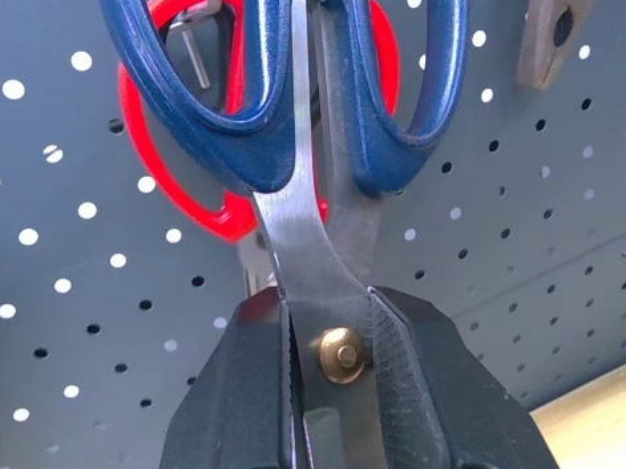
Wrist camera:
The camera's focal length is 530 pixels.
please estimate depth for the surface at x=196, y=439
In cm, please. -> Roughly 6.2 cm.
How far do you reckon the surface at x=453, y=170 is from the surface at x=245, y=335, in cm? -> Estimated: 16.6 cm.
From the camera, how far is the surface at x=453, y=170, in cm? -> Looks like 22.5 cm.
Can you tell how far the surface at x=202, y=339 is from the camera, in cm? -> 22.1 cm from the camera.
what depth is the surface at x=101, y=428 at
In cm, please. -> 22.9 cm.
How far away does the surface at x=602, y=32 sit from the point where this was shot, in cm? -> Maybe 21.8 cm.
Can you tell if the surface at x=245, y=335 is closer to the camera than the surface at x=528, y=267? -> yes
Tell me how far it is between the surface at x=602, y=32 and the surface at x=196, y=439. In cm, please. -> Around 22.9 cm, point to point.
